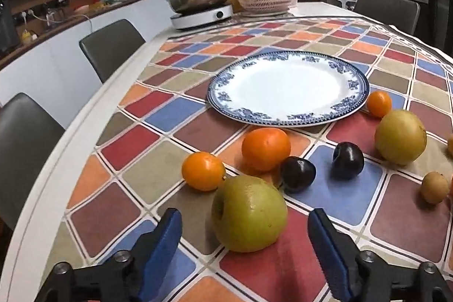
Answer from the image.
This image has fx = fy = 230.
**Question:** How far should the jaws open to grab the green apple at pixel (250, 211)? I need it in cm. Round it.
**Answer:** I'd estimate 5 centimeters.

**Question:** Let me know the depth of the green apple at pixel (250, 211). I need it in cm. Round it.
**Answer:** It's roughly 12 centimeters from the lens.

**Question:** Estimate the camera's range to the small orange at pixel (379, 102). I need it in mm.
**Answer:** I'd say 216 millimeters.

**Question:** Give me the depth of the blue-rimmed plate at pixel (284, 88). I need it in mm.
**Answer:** Its depth is about 299 millimeters.

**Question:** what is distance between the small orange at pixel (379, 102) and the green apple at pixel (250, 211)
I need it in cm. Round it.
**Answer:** Straight line: 19 centimeters.

